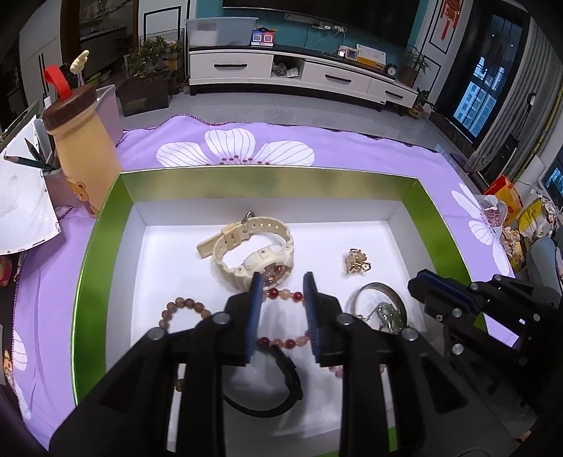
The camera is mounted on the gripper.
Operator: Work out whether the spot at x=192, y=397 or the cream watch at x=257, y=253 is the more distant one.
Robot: The cream watch at x=257, y=253.
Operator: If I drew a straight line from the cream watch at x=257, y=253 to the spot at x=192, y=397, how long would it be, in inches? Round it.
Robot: 4in.
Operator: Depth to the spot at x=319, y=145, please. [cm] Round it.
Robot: 32cm.
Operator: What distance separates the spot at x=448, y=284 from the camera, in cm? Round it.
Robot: 11cm.
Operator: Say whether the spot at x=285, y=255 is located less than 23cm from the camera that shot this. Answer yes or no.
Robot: Yes.
